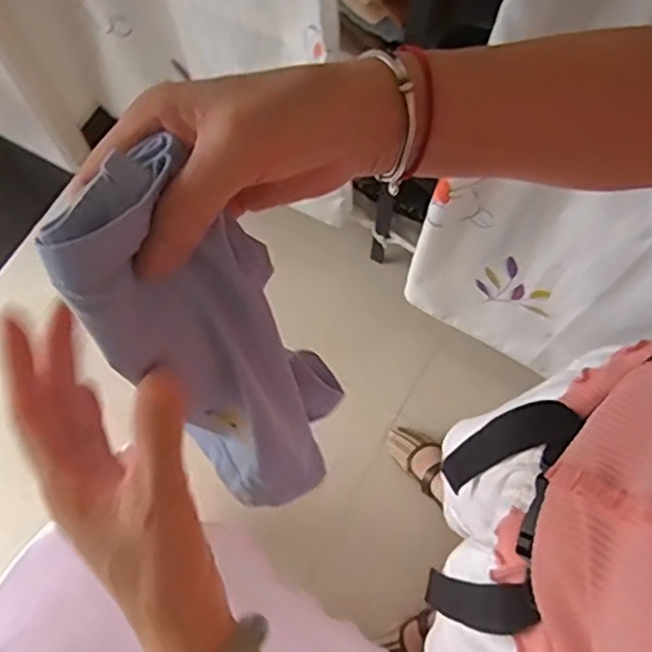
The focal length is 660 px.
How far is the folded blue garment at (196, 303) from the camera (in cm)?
29.8
